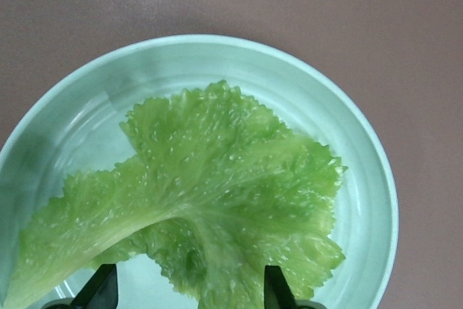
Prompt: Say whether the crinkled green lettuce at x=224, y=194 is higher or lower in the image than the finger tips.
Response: higher

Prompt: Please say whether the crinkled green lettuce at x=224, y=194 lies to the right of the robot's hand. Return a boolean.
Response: true

